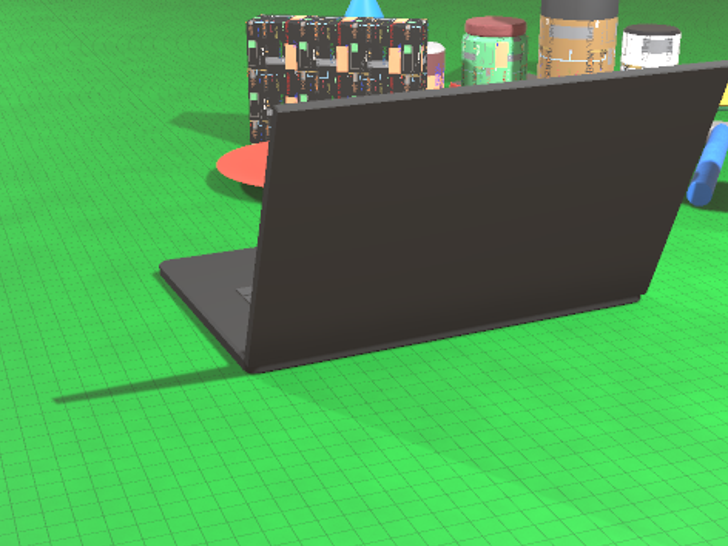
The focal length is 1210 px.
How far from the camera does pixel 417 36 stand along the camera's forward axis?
4.491ft

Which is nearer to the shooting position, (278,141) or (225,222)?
(278,141)

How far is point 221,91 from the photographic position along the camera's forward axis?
1.763m

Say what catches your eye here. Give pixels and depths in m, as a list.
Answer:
- laptop [454, 212]: 0.832 m
- hammer [717, 151]: 1.340 m

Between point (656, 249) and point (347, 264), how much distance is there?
0.889 ft

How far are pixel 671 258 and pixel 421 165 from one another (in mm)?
381

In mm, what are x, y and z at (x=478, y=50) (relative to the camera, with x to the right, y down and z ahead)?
(138, -268, 1470)

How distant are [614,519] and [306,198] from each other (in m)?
0.272

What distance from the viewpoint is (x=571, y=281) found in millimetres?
933

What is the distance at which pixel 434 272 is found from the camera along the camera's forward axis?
0.863 meters

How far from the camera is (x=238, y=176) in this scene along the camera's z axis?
50.57 inches

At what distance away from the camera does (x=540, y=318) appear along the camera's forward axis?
0.945 metres

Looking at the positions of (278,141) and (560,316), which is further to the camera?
(560,316)

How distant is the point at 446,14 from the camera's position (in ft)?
8.084

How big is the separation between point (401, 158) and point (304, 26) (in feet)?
2.137

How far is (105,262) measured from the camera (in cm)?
107.5

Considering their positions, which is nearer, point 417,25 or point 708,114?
point 708,114

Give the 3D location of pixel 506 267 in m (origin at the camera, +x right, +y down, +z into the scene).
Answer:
(0.105, -0.004, 0.891)
